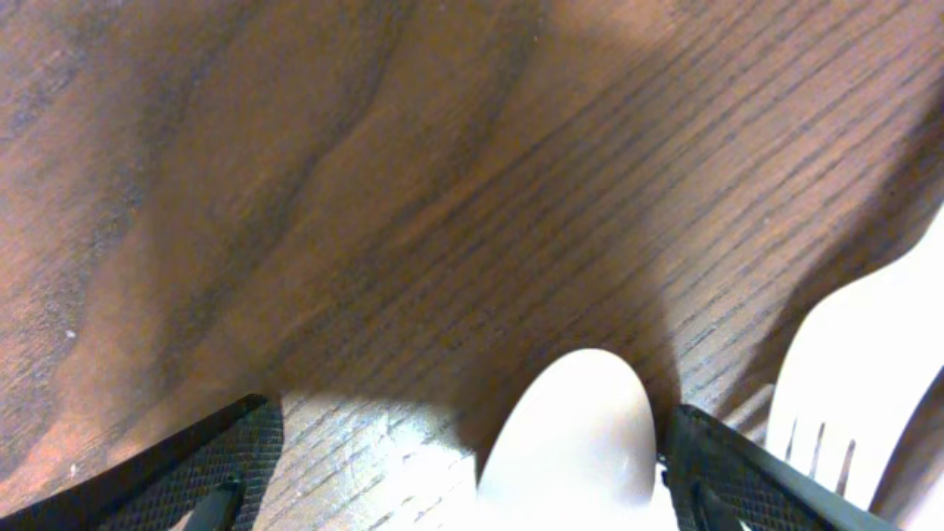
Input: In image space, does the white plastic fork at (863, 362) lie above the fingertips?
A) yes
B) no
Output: A)
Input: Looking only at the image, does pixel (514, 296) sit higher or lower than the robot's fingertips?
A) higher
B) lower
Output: A)
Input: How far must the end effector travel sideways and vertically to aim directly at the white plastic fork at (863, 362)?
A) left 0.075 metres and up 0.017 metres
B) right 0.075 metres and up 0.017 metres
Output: B)
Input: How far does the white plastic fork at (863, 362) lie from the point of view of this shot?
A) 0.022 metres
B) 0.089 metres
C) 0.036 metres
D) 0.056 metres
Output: B)
